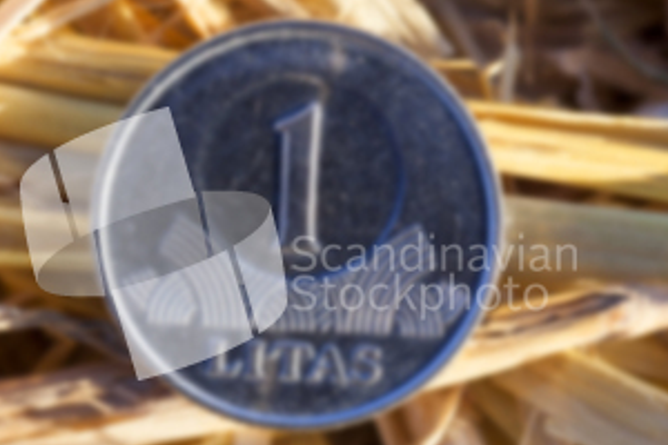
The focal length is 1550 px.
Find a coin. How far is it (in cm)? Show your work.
Position in the image: (337, 214)
Edges: (297, 23), (377, 410)
Size in pixels = sqrt((377 - 297)**2 + (410 - 23)**2) = 395 px
Physical size ~ 2.2 cm
Depth = focal length * physical size / size in pixels = 1550 * 2.2 / 395 = 8.6 cm
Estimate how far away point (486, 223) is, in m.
0.085
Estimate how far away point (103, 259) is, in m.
0.084
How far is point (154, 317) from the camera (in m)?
0.085
